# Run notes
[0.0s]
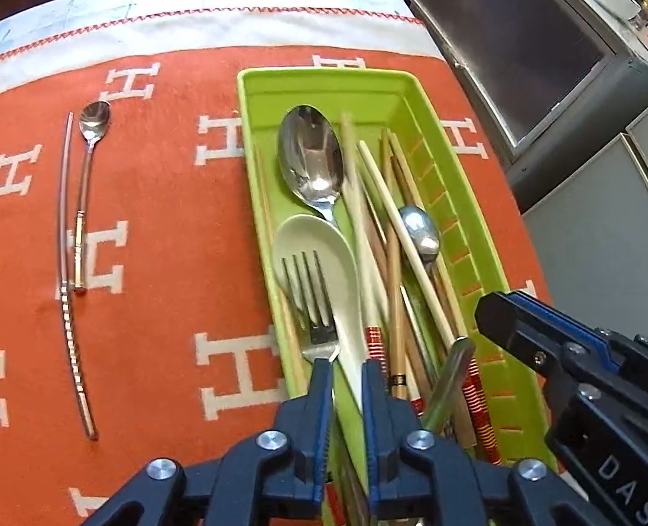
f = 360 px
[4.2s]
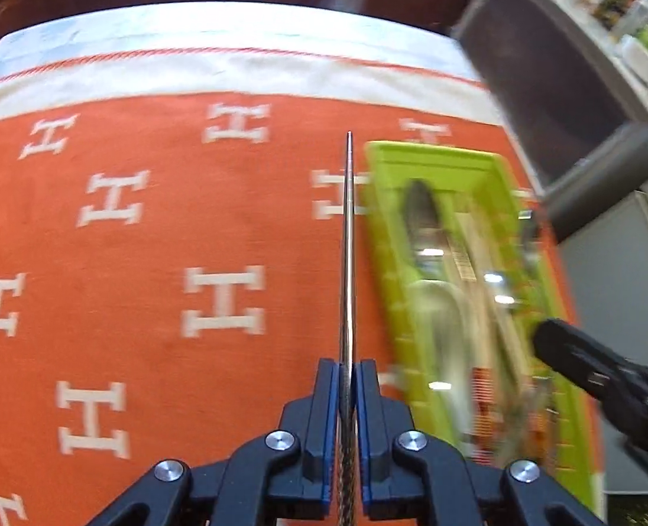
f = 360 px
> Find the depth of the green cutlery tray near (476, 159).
roughly 27.2 cm
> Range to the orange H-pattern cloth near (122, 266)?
roughly 21.5 cm
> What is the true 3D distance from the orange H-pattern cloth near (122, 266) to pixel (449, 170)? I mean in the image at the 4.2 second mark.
roughly 25.4 cm
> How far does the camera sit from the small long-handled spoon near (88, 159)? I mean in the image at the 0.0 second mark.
roughly 20.4 cm
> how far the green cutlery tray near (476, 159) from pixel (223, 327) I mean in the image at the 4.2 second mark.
roughly 23.0 cm
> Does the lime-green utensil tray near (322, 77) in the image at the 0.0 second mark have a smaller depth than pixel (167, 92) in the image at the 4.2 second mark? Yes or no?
yes
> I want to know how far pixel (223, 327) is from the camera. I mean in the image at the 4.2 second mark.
roughly 21.5 cm
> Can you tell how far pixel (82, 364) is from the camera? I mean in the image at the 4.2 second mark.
roughly 18.4 cm
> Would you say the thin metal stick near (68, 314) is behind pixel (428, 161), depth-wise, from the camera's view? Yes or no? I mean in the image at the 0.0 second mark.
no
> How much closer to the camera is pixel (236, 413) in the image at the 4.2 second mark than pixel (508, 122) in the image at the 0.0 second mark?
49.7 cm
